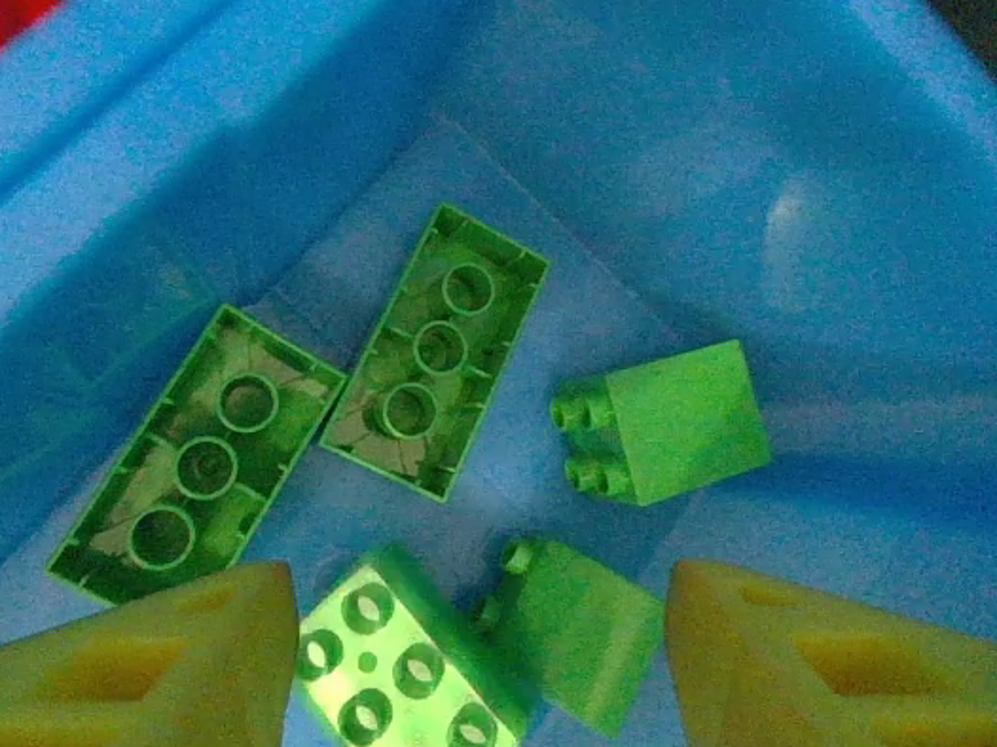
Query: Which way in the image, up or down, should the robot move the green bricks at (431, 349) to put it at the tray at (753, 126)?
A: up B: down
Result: A
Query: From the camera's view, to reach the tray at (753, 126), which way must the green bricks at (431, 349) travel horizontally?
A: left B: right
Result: B
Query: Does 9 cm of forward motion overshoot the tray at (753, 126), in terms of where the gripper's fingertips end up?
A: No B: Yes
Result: B
